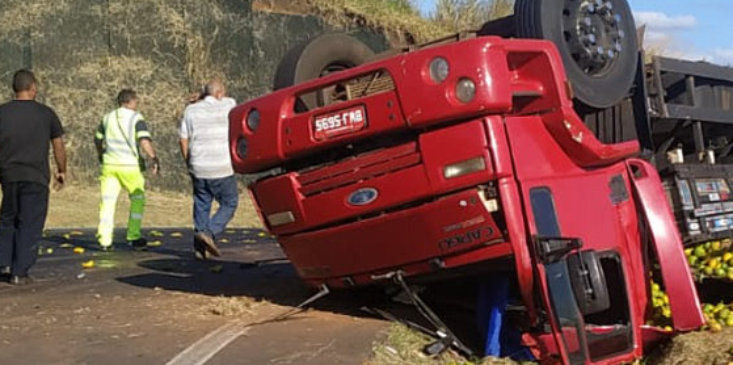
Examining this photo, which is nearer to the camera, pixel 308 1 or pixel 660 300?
pixel 660 300

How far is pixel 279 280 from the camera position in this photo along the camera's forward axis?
1069 centimetres

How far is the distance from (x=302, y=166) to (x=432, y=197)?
1172 mm

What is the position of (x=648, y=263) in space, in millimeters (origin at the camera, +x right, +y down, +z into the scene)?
(1998, 574, 8322)

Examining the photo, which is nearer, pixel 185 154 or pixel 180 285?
pixel 180 285

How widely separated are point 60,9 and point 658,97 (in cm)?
1837

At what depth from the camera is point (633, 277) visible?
7987mm

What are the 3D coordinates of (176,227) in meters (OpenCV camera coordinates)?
(-3.23, 0.77, 19.62)

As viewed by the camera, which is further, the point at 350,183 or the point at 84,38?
the point at 84,38

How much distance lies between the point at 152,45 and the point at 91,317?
65.4ft

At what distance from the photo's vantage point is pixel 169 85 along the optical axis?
27.8 metres

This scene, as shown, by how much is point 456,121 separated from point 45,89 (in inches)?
777

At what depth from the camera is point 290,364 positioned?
7084 mm

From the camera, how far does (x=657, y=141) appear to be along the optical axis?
11244 millimetres

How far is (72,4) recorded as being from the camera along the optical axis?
2642 centimetres

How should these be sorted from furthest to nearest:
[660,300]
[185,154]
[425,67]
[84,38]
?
[84,38]
[185,154]
[660,300]
[425,67]

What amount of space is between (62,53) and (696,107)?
1784 cm

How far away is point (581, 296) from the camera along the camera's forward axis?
7.38 m

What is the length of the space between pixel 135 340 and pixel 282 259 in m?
5.06

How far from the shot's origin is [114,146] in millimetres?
12462

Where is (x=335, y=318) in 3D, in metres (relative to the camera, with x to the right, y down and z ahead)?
(-0.24, 1.02, 8.74)

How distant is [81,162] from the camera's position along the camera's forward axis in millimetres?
25286

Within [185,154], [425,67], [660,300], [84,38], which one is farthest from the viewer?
[84,38]
